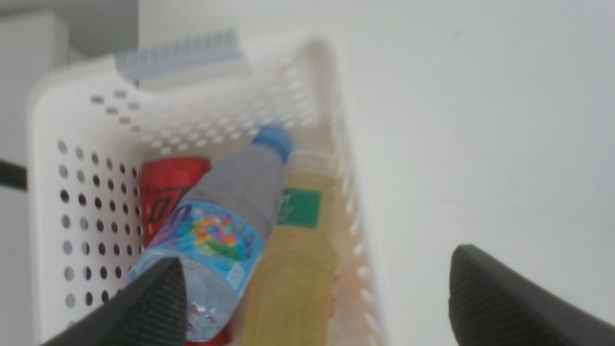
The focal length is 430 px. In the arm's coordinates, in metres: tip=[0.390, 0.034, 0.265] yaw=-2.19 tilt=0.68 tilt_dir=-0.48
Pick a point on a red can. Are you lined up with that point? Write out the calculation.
Red can: at (171, 174)
Going straight down, the gripper lands at: (354, 294)
Gap right in the picture ≈ -0.130 m
Gap up in the picture ≈ 0.093 m
Picture right, in the arm's axes = (cos(yaw), sin(yaw)) = (cos(-2.19), sin(-2.19)) = (-0.580, -0.814)
Picture up, in the arm's axes = (-sin(yaw), cos(yaw)) = (0.814, -0.580)
Move = gap right × picture right + gap up × picture up = -0.130 × (-0.580, -0.814) + 0.093 × (0.814, -0.580) = (0.151, 0.052) m
Goal = tip + move = (0.390, 0.034) + (0.151, 0.052) = (0.541, 0.086) m
Distance to move = √(0.151² + 0.052²) = 0.160 m
Lined up (within 0.02 m)? 0.160 ≥ 0.02, so no
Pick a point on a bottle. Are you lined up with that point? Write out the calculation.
Bottle: at (218, 226)
Going straight down, the gripper lands at: (354, 294)
Gap right in the picture ≈ -0.072 m
Gap up in the picture ≈ 0.039 m
Picture right, in the arm's axes = (cos(yaw), sin(yaw)) = (cos(-2.19), sin(-2.19)) = (-0.580, -0.814)
Picture up, in the arm's axes = (-sin(yaw), cos(yaw)) = (0.814, -0.580)
Move = gap right × picture right + gap up × picture up = -0.072 × (-0.580, -0.814) + 0.039 × (0.814, -0.580) = (0.074, 0.036) m
Goal = tip + move = (0.390, 0.034) + (0.074, 0.036) = (0.464, 0.070) m
Distance to move = √(0.074² + 0.036²) = 0.082 m
Lined up (within 0.02 m)? 0.082 ≥ 0.02, so no
